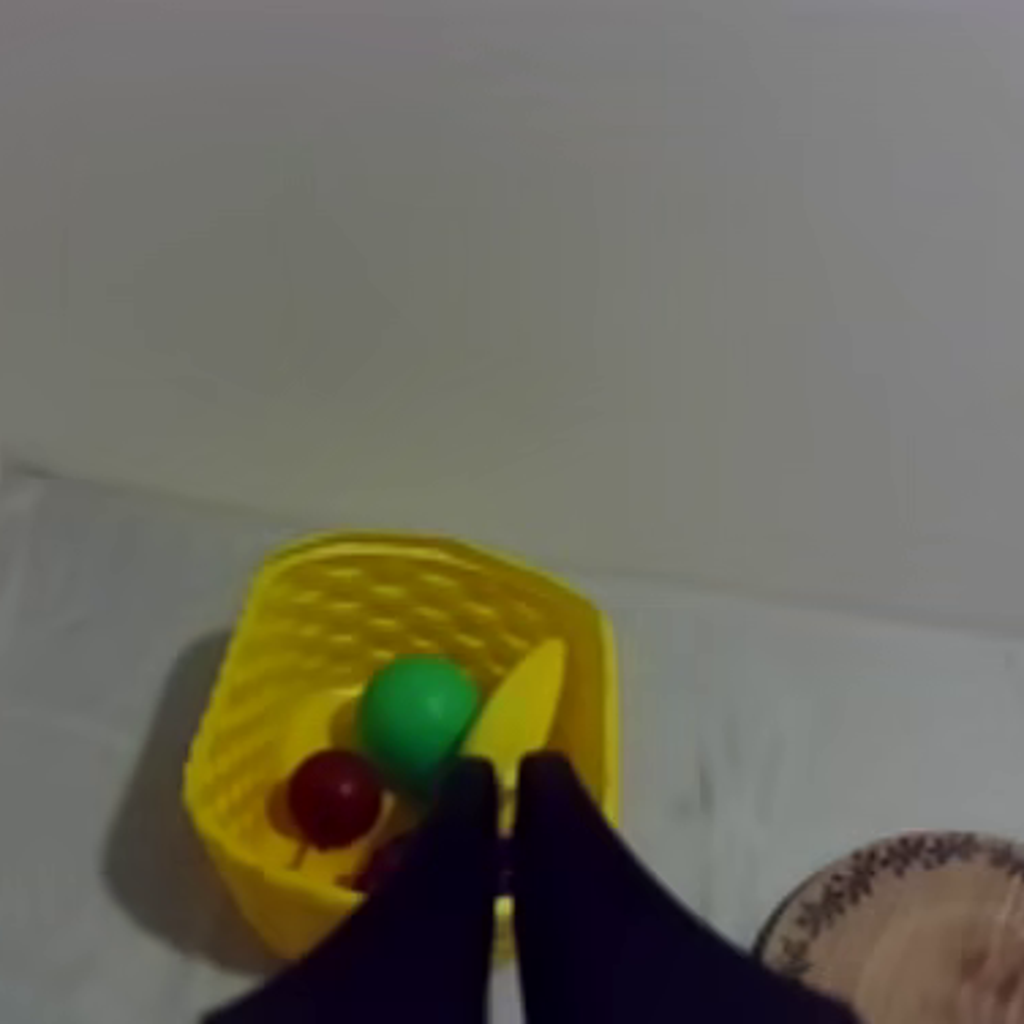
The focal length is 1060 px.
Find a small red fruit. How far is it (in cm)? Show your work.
Position in the image: (333, 796)
Edge pixels: (284, 799), (382, 799)
Apparent span = 382 - 284 = 98 px
Physical span ~ 5.1 cm
Depth = focal length * physical span / apparent span = 1060 * 5.1 / 98 = 55.2 cm
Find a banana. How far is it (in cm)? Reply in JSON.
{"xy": [521, 714], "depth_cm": 54.5}
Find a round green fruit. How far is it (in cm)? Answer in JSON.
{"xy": [420, 714], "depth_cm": 55.8}
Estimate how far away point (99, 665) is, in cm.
62.2
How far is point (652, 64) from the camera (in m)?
0.552
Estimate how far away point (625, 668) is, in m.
0.697
